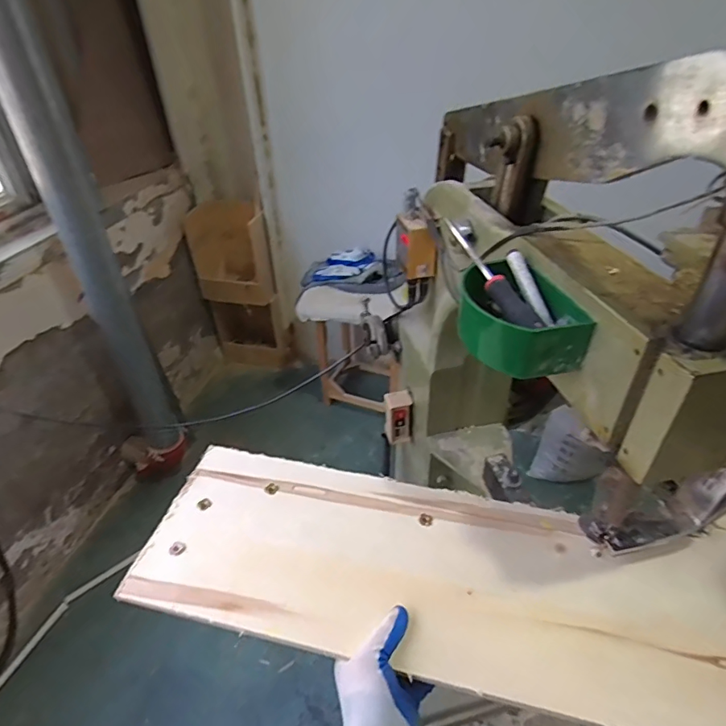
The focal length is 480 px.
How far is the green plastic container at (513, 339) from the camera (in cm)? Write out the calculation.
Opposite edges: (457, 322), (595, 322)
Actual size ≈ 14.0 cm
Size in pixels = 595 - 457 = 138 px
Distance from the camera = focal length · actual size / size in pixels = 480 · 14.0 / 138 = 48.7 cm
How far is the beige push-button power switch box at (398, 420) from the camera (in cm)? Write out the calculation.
Opposite edges: (398, 390), (399, 443)
Actual size ≈ 10.9 cm
Size in pixels = √((399 - 398)² + (443 - 390)²) = 53 px
Distance from the camera = focal length · actual size / size in pixels = 480 · 10.9 / 53 = 98.7 cm
